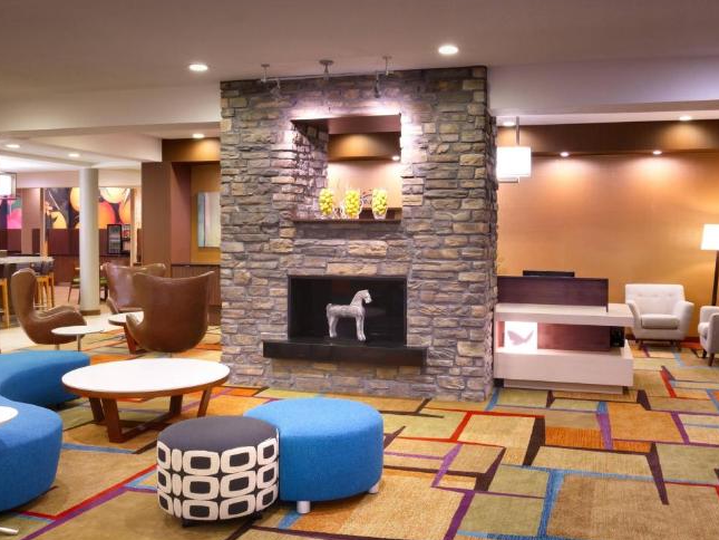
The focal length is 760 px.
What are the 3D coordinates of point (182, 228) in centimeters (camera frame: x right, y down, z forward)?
(-260, -61, 1124)

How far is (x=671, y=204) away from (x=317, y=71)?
567cm

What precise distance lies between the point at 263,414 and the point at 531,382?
11.1ft

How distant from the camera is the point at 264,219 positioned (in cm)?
684

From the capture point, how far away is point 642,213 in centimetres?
1008

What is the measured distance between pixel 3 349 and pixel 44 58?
402 centimetres

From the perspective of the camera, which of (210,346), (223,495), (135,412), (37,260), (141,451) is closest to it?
(223,495)

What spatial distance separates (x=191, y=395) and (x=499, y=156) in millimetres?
3515

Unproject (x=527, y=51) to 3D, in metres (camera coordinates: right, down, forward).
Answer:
(1.29, -1.66, 5.87)

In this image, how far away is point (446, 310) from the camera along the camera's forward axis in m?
6.38

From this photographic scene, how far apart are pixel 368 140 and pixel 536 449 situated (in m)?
5.64

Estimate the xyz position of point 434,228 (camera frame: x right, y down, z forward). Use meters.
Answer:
(0.63, -0.35, 6.39)

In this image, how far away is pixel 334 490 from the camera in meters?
3.76

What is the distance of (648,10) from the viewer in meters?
4.81

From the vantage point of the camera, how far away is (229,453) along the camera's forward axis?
3472mm

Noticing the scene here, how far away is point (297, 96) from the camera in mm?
6757

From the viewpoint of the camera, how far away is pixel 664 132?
942cm

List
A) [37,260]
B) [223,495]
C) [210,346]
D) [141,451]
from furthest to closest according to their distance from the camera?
[37,260] > [210,346] > [141,451] > [223,495]

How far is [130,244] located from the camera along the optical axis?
17.9 metres

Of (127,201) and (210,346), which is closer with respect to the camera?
(210,346)

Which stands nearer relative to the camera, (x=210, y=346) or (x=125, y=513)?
(x=125, y=513)

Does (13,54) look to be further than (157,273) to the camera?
No

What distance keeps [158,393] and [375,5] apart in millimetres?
2721
